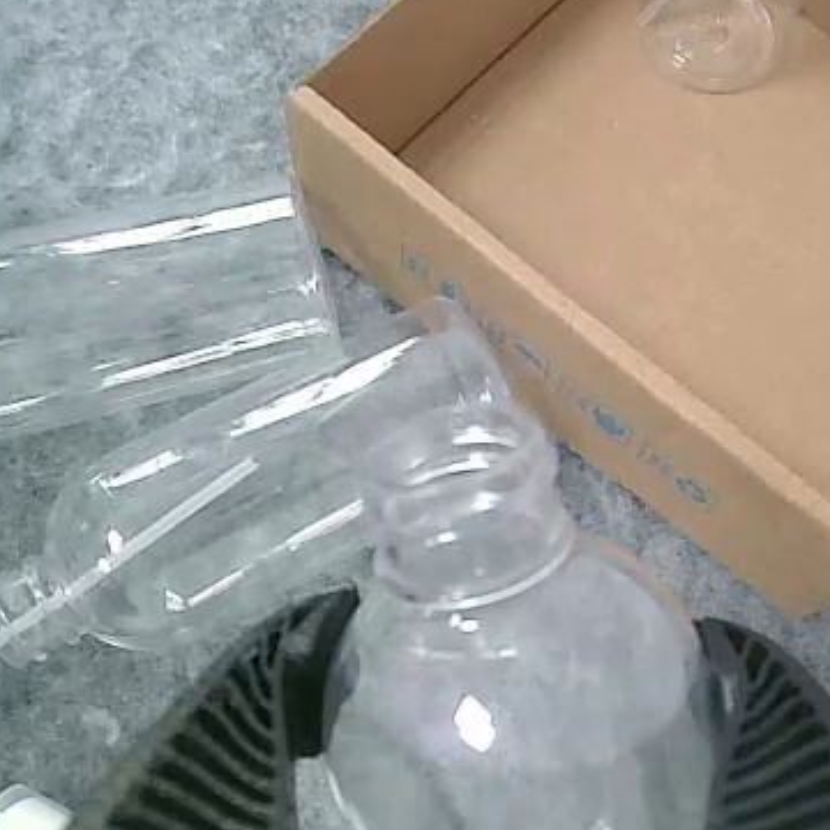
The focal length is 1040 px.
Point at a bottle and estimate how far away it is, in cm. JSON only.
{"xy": [522, 764], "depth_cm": 11.6}
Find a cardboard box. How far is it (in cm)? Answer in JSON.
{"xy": [794, 298], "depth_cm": 27.7}
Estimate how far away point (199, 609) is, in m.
0.225
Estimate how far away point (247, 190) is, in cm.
26.9
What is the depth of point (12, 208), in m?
0.260
